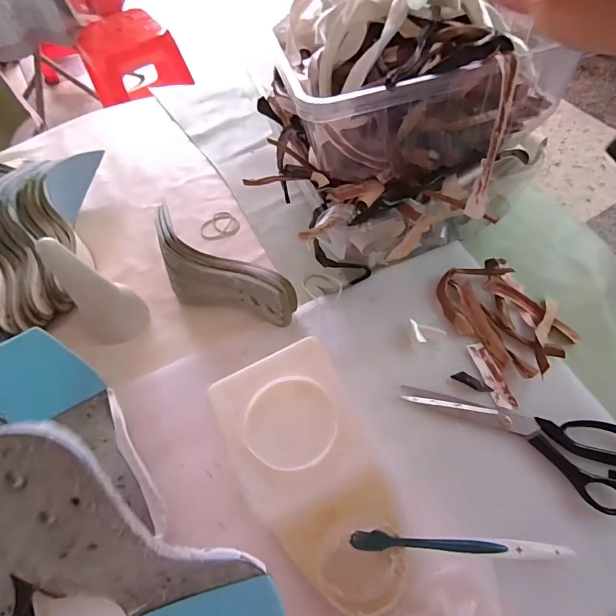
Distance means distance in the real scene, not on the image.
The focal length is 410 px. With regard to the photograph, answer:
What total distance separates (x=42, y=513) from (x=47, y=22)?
5.343 ft

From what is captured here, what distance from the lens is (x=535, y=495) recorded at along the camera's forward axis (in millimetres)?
347

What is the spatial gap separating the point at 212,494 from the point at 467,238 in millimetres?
411

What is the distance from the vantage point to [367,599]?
289 millimetres

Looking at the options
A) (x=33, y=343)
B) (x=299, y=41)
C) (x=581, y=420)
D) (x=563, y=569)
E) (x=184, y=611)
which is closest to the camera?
(x=184, y=611)

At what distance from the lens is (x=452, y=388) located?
0.401 metres

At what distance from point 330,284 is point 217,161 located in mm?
297

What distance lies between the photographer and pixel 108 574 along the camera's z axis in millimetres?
202

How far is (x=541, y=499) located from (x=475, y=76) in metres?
0.381

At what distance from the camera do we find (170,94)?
75.9 cm

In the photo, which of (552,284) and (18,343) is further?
(552,284)

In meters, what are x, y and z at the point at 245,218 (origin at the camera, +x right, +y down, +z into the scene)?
(-0.083, -0.121, 0.568)

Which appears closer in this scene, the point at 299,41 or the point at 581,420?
the point at 581,420

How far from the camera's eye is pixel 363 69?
1.243ft

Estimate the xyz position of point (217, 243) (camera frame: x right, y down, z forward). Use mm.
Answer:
(-115, -84, 547)

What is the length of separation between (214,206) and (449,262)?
0.330m

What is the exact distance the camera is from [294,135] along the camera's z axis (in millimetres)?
473

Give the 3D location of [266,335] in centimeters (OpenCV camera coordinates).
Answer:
(-4.4, 3.1, 45.6)

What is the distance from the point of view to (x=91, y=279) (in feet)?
1.409

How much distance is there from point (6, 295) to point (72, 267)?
128 mm

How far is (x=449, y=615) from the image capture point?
0.302 m

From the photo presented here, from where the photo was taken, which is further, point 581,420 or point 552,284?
point 552,284

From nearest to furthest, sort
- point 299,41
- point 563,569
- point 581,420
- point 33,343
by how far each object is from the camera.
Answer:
point 563,569, point 581,420, point 33,343, point 299,41
